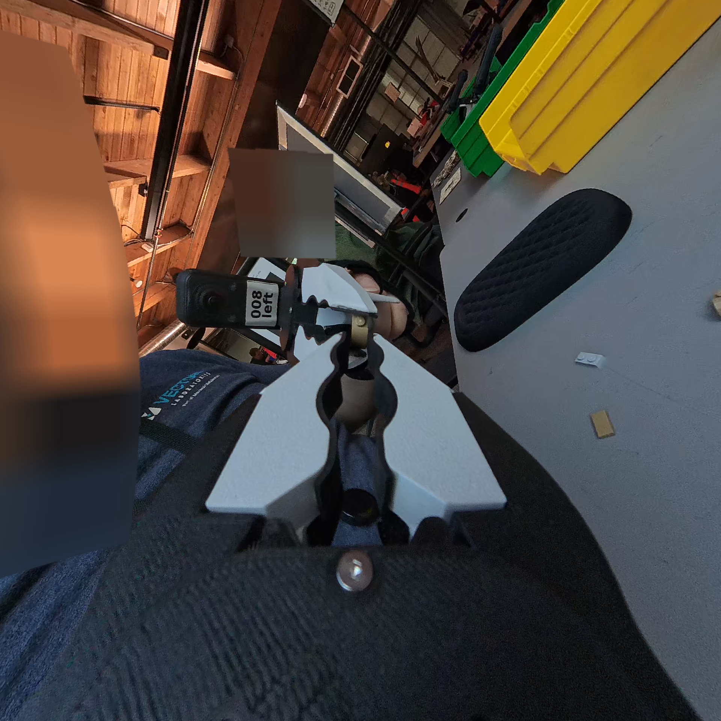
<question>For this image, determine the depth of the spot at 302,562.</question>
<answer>roughly 0.051 m</answer>
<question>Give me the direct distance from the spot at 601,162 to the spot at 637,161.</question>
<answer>roughly 0.054 m</answer>
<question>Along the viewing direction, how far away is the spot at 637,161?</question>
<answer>roughly 0.276 m</answer>
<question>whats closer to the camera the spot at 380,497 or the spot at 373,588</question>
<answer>the spot at 373,588</answer>
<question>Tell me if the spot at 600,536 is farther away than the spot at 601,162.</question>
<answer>no</answer>
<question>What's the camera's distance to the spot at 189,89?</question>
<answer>roughly 3.103 m</answer>
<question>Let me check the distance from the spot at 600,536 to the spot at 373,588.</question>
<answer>roughly 0.166 m</answer>
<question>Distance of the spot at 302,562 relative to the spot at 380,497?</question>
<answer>roughly 0.213 m</answer>
